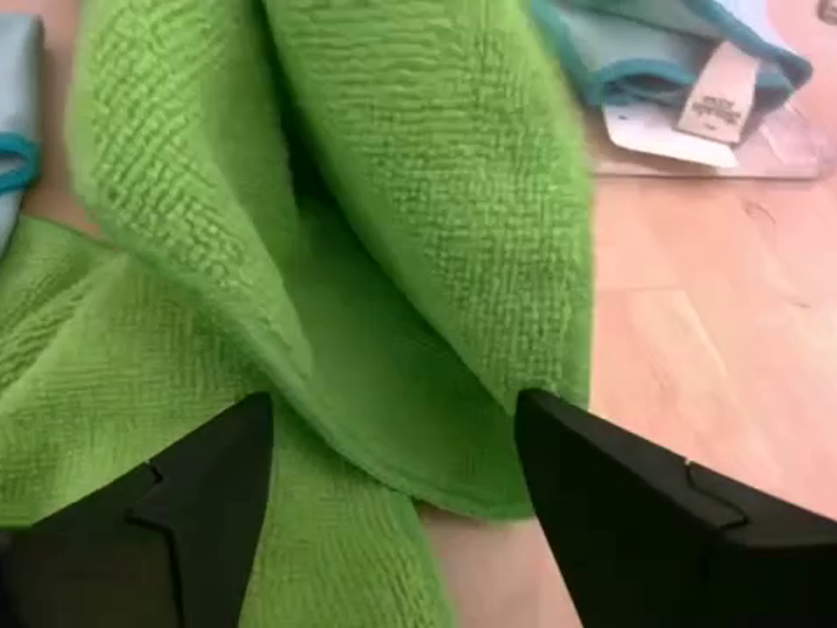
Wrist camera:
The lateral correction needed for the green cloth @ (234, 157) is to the left.
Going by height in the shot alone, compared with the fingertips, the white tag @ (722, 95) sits higher.
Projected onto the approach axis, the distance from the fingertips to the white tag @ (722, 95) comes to 14 cm.
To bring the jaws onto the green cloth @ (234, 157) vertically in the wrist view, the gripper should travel 5 cm up.
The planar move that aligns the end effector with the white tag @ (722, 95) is 14 cm right and 6 cm up.
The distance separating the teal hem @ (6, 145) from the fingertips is 13 cm.
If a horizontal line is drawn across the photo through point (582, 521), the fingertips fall above it.
